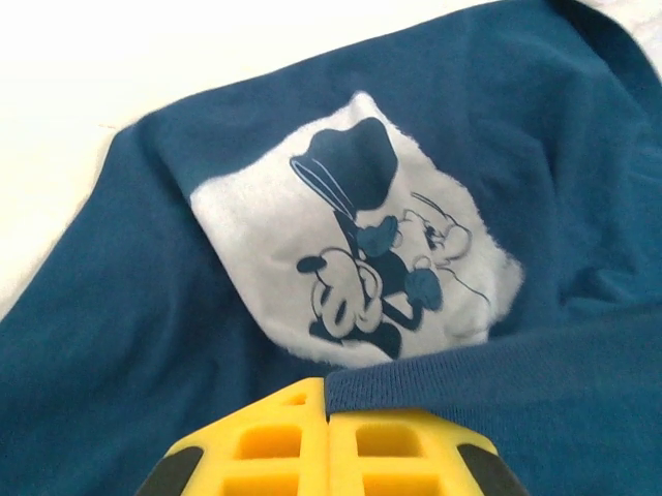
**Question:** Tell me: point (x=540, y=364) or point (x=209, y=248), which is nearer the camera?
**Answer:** Point (x=540, y=364).

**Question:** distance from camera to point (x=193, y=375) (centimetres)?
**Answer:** 18.5 cm.

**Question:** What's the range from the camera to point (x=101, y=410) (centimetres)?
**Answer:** 17.1 cm.

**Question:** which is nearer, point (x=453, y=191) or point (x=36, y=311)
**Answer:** Point (x=36, y=311).

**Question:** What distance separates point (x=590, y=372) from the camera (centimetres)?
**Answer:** 7.4 cm.

